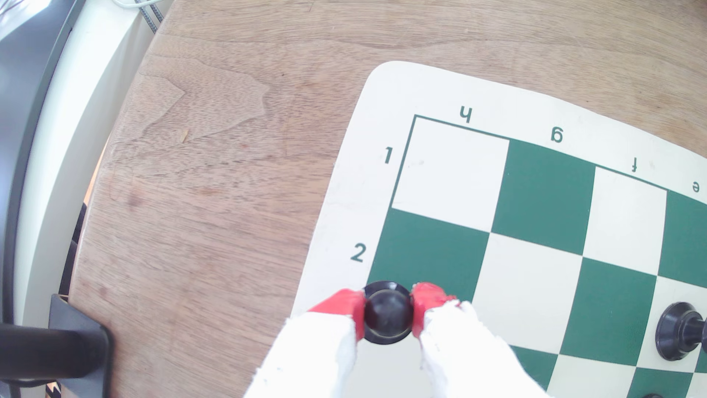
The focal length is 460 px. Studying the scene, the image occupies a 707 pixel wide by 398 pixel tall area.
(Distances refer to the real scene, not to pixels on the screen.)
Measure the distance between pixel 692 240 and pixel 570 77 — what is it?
89 millimetres

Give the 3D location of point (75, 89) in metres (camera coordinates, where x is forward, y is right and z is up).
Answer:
(0.214, -0.184, 0.074)

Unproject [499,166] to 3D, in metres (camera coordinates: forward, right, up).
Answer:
(0.161, 0.047, 0.016)

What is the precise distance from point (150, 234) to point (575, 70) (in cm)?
19.3

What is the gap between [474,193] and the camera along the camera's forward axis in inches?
6.28

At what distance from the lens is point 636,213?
0.15 meters

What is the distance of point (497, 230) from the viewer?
0.15m

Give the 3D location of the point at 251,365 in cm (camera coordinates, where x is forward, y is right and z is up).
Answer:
(15.6, -4.5, -5.9)

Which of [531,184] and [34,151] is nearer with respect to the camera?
[531,184]

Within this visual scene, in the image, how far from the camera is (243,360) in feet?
0.51

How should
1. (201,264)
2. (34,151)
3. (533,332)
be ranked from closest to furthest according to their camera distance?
(533,332) < (201,264) < (34,151)

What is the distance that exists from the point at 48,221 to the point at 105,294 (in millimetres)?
83

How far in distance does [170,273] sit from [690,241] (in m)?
0.22

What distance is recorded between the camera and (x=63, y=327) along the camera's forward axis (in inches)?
6.46

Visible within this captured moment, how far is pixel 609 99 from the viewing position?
0.16m

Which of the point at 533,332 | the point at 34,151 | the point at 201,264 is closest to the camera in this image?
the point at 533,332

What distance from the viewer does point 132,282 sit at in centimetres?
17.0

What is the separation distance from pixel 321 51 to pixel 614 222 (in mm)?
138

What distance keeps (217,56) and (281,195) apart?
0.08 metres

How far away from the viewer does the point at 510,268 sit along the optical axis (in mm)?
152

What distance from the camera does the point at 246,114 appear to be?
18.0 centimetres

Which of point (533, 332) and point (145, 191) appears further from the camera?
point (145, 191)

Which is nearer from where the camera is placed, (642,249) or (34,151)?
(642,249)
